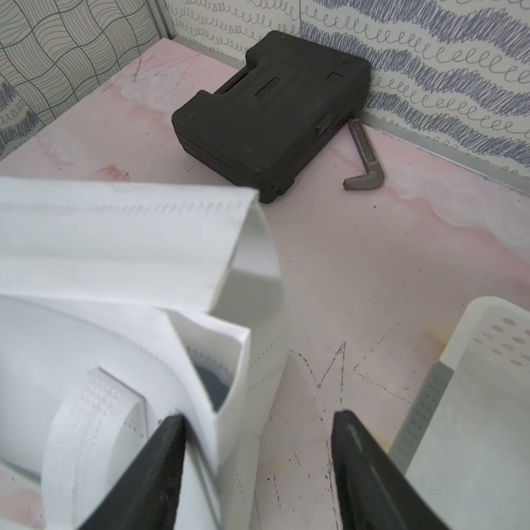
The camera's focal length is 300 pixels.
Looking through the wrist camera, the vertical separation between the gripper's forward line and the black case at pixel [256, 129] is 57 millimeters up.
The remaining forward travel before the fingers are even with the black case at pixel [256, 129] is 342 millimeters.
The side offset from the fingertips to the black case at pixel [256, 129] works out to 4 millimeters to the left.
